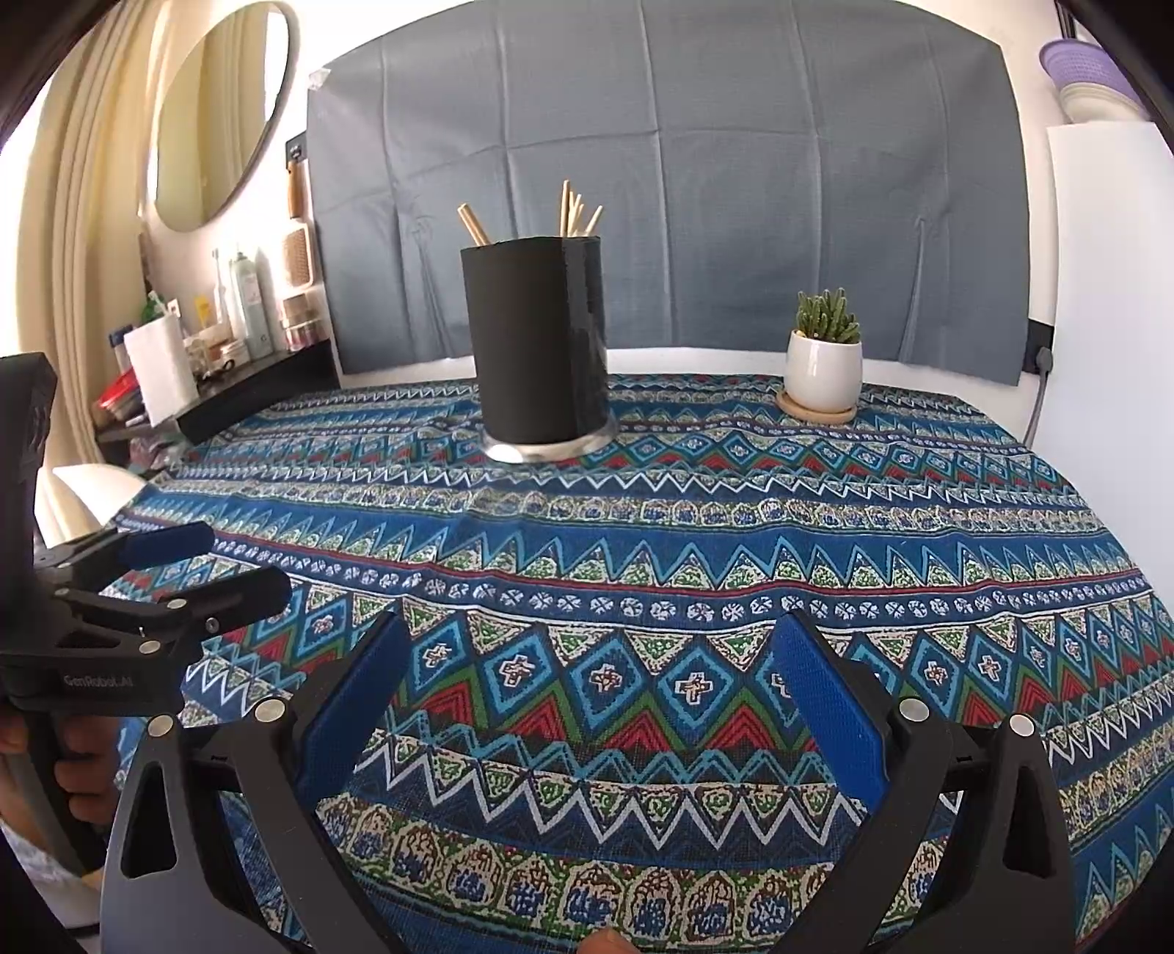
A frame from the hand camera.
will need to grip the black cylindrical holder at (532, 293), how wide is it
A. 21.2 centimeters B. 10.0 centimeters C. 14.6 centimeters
B. 10.0 centimeters
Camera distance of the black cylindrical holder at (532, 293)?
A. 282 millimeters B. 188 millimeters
A. 282 millimeters
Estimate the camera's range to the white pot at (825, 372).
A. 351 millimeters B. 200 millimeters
A. 351 millimeters
